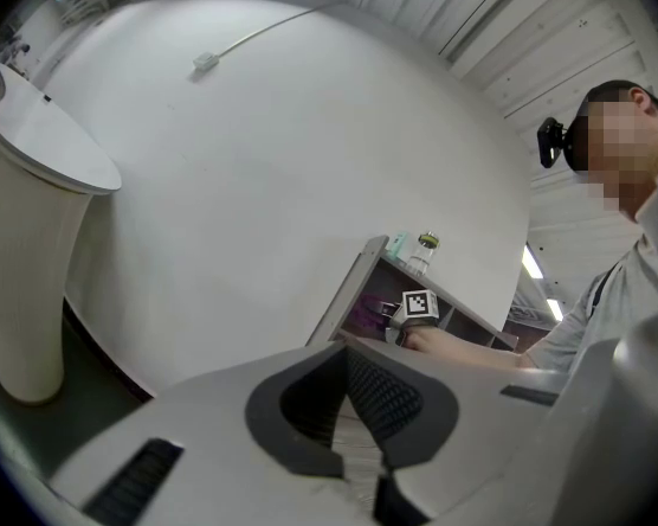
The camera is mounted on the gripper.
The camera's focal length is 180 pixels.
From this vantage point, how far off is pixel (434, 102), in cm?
65.1 centimeters
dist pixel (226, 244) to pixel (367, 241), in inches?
17.5 inches
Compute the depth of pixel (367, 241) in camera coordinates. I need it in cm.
57.6 centimeters
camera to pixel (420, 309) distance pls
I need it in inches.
15.4 inches
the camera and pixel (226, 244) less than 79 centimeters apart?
yes
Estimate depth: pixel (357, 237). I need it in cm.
57.0 centimeters
